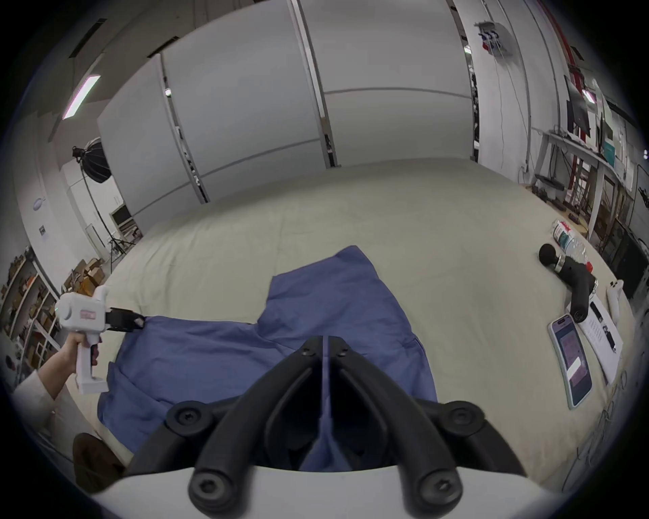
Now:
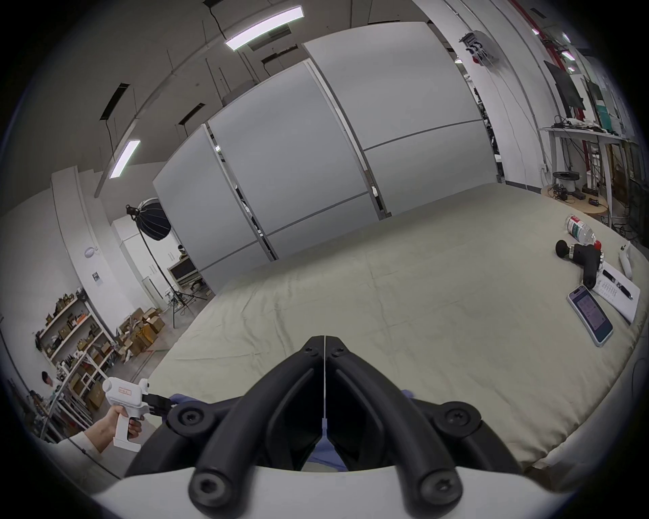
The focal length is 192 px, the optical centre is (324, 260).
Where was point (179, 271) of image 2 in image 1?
[120, 216]
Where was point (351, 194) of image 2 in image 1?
[300, 139]
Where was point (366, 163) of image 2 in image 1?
[325, 108]
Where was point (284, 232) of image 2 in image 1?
[217, 174]
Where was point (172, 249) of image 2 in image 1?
[116, 192]
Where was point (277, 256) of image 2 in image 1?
[208, 198]
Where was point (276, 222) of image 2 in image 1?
[211, 163]
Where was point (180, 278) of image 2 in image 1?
[121, 224]
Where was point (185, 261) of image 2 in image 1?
[123, 205]
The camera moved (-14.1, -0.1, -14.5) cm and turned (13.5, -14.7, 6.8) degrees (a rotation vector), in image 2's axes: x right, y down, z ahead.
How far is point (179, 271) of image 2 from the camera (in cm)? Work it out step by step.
In image 1: (120, 216)
Lens distortion: too large to triangulate
Depth by eye ≈ 340.1 cm
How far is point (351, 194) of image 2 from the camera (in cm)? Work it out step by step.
In image 1: (300, 139)
Lens distortion: too large to triangulate
Depth by eye ≈ 141.7 cm
